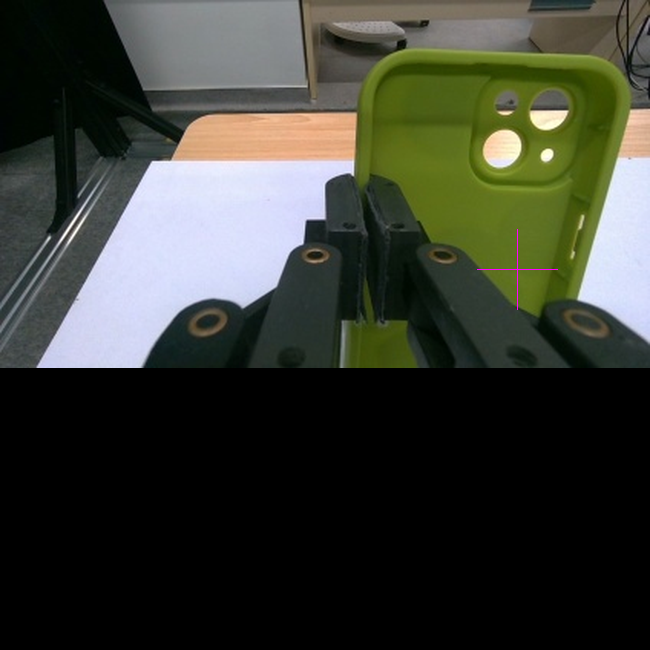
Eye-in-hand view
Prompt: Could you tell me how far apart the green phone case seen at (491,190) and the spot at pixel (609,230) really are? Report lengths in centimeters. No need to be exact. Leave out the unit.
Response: 20

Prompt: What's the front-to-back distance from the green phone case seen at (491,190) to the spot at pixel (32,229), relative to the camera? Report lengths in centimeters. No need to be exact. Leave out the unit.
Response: 95

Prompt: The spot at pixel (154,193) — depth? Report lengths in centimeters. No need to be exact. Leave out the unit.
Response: 26

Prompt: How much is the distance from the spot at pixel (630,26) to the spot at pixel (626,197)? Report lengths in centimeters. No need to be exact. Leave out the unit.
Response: 139

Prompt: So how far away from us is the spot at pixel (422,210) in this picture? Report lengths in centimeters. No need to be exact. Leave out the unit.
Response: 10

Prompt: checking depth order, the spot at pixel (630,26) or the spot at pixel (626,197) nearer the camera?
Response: spot at pixel (626,197)

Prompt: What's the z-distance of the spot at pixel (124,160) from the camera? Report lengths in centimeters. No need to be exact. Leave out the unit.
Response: 127

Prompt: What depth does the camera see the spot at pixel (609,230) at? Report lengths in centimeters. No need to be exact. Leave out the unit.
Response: 23

